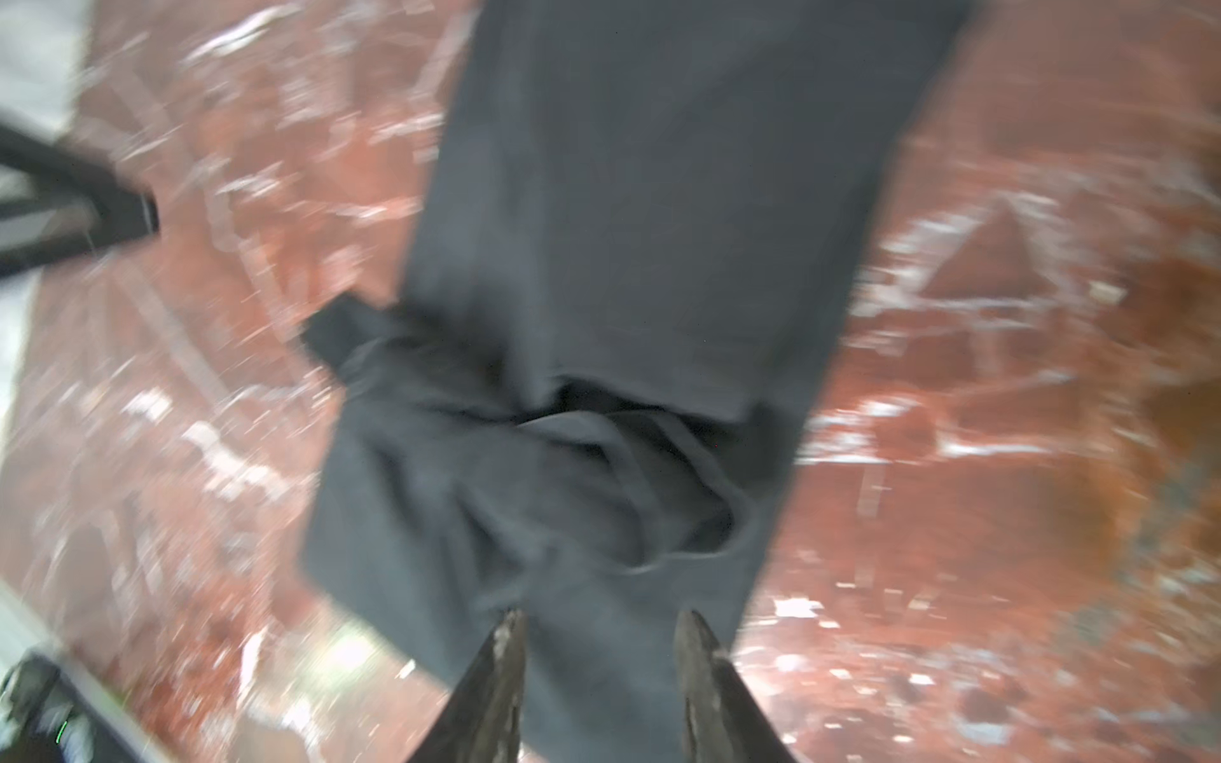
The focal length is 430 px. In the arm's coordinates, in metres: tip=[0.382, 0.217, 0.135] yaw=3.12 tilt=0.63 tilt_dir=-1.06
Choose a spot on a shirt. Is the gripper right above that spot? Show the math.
Shirt: at (660, 198)
Where the gripper would land: (659, 535)
Offset right in the image ≈ -0.005 m
Offset up in the image ≈ 0.143 m
Image right, in the arm's axes = (cos(yaw), sin(yaw)) = (cos(3.12), sin(3.12)) = (-1.000, 0.022)
Image up, in the arm's axes = (-sin(yaw), cos(yaw)) = (-0.022, -1.000)
Move = offset right · image right + offset up · image up = -0.005 · (-1.000, 0.022) + 0.143 · (-0.022, -1.000) = (0.002, -0.143) m
Goal = tip + move = (0.382, 0.217) + (0.002, -0.143) = (0.384, 0.074) m
Distance to move = √(0.002² + (-0.143)²) = 0.143 m
Lined up (within 0.02 m)? 0.143 ≥ 0.02, so no
